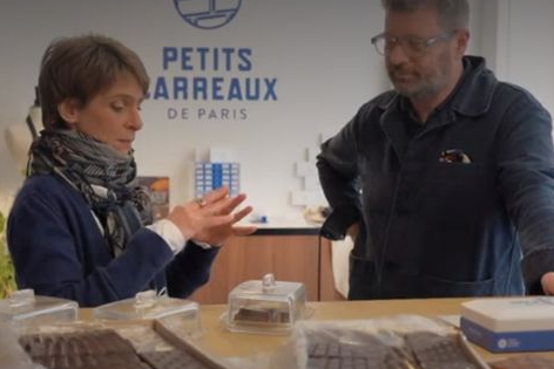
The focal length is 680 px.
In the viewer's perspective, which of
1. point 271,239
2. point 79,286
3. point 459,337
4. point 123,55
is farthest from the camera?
point 271,239

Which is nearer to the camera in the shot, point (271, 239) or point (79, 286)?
point (79, 286)

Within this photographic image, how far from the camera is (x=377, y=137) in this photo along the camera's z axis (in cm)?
201

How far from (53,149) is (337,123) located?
3.24 metres

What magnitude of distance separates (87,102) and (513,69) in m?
3.42

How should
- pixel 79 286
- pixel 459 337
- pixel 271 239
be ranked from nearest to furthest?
pixel 459 337
pixel 79 286
pixel 271 239

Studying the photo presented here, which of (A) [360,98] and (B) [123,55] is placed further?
(A) [360,98]

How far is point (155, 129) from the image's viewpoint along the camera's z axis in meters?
4.54

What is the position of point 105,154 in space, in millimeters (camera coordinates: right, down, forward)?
(-399, -71, 1579)

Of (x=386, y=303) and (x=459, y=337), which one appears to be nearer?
(x=459, y=337)

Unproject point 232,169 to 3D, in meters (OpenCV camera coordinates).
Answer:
(-0.29, -0.10, 4.53)

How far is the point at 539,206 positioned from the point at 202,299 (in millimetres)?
3072

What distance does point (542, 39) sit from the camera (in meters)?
4.32

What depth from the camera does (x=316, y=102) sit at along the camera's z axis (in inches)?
182

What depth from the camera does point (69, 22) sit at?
4444 millimetres

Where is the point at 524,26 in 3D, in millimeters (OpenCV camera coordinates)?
(1583, -1016, 4308)

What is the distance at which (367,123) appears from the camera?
2062mm

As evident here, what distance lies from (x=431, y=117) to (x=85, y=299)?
40.9 inches

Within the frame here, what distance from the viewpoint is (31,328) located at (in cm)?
90

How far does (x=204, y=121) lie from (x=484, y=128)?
2979 mm

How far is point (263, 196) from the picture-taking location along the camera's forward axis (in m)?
4.63

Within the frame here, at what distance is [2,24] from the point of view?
4.40m

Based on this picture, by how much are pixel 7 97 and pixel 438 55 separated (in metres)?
3.38
